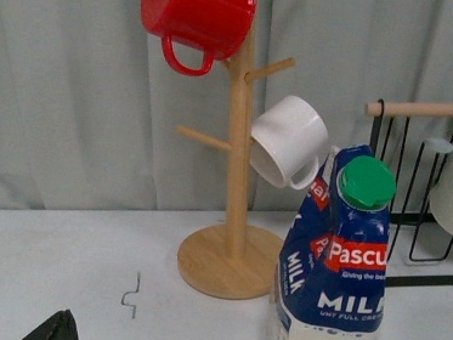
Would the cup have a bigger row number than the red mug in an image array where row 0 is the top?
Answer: Yes.
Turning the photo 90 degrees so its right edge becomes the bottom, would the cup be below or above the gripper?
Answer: Below.
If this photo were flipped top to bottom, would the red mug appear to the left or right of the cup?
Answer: Left.
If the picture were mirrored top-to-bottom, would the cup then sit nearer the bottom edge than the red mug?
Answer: No.
